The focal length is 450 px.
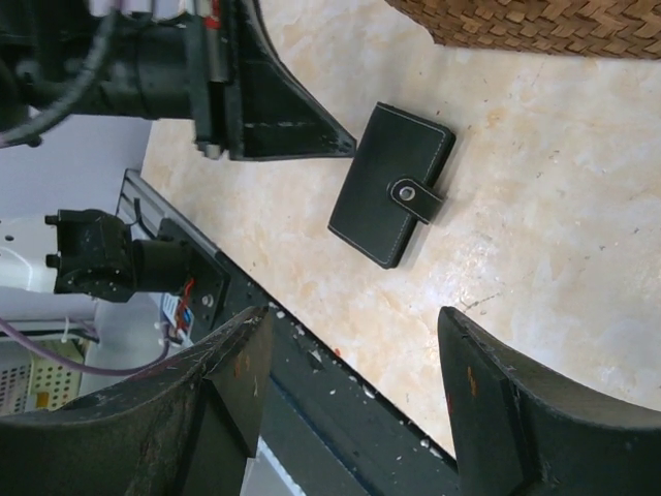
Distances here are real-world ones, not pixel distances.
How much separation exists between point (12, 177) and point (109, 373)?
0.33m

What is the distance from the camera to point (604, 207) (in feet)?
0.73

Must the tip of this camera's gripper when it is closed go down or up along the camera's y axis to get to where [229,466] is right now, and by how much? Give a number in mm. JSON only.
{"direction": "down", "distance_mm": 28}

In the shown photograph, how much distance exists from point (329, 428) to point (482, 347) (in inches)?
11.56

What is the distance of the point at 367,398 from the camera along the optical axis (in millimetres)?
336

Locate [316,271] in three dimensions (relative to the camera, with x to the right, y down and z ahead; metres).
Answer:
(-0.011, 0.020, 0.394)

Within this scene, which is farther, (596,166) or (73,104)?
(73,104)

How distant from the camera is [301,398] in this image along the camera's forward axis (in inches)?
15.48

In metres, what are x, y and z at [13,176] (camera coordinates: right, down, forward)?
(-0.468, -0.106, 0.693)

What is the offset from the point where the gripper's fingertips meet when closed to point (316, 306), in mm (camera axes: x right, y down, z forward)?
(-19, 29, 242)

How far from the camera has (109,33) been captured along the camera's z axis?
253 mm

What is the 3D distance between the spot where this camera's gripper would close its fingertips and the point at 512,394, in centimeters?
7.7

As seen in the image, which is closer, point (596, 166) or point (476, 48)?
point (596, 166)

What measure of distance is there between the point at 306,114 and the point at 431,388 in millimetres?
201

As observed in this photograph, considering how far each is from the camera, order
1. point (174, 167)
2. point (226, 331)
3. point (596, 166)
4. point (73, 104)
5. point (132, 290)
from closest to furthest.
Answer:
1. point (226, 331)
2. point (596, 166)
3. point (73, 104)
4. point (132, 290)
5. point (174, 167)

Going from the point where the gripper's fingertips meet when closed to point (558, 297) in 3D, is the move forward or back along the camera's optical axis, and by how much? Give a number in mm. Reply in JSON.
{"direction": "forward", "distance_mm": 89}

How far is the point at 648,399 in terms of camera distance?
20.2 centimetres

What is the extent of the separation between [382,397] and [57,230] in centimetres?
35.8

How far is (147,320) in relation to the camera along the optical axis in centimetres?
66.3

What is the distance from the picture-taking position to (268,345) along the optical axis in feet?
0.47

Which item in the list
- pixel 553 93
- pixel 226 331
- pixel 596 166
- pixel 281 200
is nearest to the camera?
pixel 226 331

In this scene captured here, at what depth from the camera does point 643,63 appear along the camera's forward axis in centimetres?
21.4

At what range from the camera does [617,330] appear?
214mm

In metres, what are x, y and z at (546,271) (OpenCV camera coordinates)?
(0.123, 0.013, 0.244)

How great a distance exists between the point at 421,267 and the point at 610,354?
0.13 meters

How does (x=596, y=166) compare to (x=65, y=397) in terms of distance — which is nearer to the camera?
(x=596, y=166)

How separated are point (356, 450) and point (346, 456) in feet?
0.04
